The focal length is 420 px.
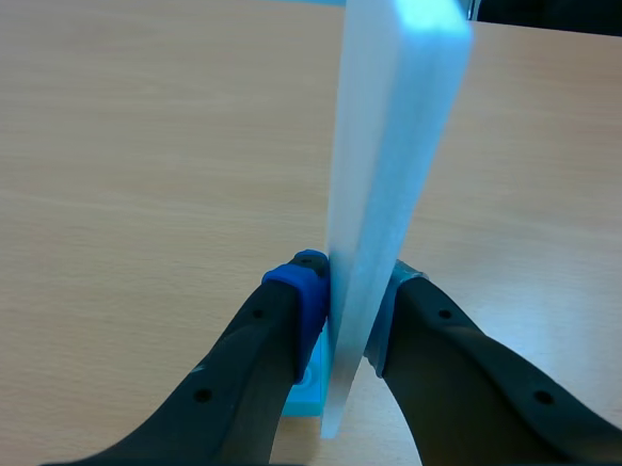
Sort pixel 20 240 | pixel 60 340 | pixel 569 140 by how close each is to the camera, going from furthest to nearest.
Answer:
pixel 569 140 → pixel 20 240 → pixel 60 340

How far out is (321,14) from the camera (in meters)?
0.390

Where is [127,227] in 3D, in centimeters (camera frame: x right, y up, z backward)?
(-9.5, 0.3, -21.7)

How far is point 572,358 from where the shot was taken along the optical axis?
18.8cm

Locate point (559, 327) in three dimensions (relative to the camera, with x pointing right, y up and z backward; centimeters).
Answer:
(11.9, -4.5, -19.8)

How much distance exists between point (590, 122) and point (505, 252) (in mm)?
162

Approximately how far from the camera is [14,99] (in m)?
0.278

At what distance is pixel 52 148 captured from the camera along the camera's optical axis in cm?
25.0

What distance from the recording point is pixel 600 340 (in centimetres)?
19.5

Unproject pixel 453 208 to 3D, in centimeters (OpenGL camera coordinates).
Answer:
(8.3, 1.4, -24.4)

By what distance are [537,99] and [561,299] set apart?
18.5 cm

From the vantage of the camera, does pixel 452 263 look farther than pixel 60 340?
Yes

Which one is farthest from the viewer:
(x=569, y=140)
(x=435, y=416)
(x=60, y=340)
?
(x=569, y=140)

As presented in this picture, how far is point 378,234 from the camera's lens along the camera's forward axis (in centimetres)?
6.8

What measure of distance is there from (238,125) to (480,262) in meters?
0.172

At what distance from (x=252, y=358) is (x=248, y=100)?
0.249 meters

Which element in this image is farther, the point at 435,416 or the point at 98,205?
the point at 98,205

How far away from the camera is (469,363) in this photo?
7.6 cm

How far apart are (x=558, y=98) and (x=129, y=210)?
1.055 feet

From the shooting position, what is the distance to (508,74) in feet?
1.140

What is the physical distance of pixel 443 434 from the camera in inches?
3.35

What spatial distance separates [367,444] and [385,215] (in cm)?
12.6

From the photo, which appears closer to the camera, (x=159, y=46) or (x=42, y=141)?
(x=42, y=141)
